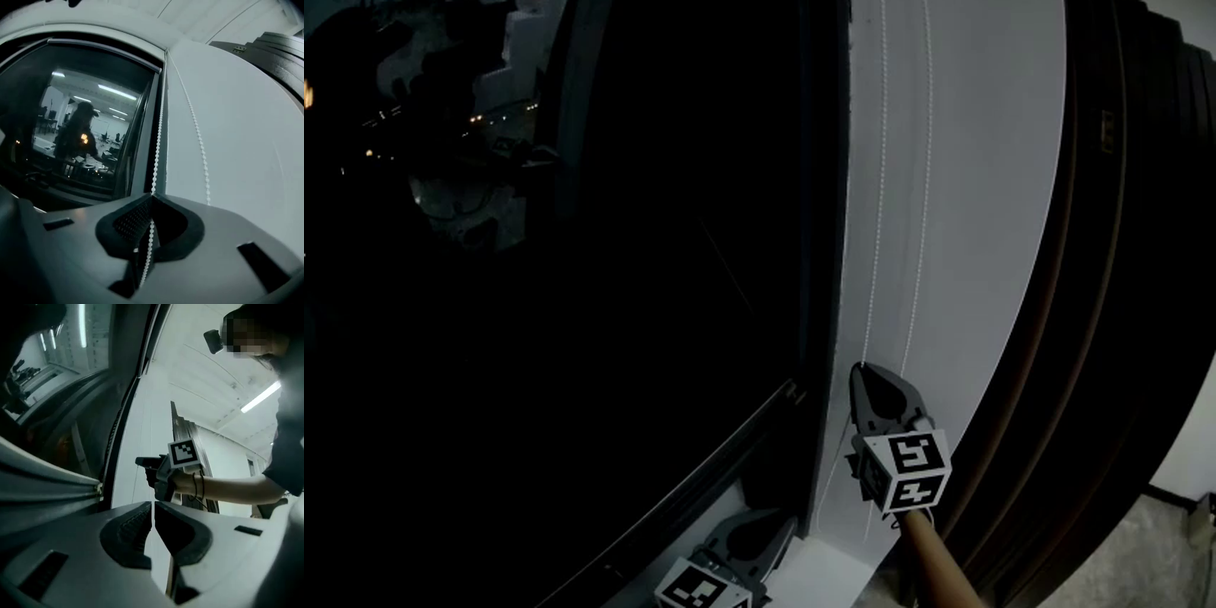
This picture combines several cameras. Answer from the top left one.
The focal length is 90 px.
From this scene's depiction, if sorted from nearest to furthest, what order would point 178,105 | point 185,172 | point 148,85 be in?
point 185,172 → point 178,105 → point 148,85

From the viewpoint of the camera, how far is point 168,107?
0.297 metres

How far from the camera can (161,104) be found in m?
0.293

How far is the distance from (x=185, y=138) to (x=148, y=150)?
97 millimetres

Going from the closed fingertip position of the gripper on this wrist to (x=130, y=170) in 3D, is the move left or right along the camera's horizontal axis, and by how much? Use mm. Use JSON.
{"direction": "left", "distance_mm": 42}

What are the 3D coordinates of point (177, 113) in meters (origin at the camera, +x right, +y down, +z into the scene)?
(0.076, -0.115, 0.247)

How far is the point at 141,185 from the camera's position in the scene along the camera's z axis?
0.632 feet

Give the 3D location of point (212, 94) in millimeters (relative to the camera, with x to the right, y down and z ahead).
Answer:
(128, -121, 149)

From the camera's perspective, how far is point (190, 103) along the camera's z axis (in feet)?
0.683

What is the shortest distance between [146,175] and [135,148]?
0.229 feet

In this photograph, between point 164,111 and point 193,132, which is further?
point 164,111

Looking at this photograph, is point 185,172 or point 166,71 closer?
point 185,172

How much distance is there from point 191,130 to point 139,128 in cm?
13.7

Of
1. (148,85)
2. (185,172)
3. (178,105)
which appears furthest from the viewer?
(148,85)

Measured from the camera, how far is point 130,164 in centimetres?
20.4

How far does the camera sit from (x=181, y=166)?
181mm

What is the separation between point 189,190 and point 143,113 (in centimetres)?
25.1

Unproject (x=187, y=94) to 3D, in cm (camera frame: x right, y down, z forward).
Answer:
(10.6, -17.3, 23.1)

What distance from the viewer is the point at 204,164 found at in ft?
0.465

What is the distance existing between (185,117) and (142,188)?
0.202m

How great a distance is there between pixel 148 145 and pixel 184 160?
4.05 inches

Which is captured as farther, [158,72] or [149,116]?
[158,72]

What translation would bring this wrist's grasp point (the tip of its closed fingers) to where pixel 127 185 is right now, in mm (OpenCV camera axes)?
(-46, 23, 79)

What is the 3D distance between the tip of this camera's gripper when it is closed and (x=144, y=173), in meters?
0.099

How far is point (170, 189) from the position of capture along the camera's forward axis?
0.183 meters

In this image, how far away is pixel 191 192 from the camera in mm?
149
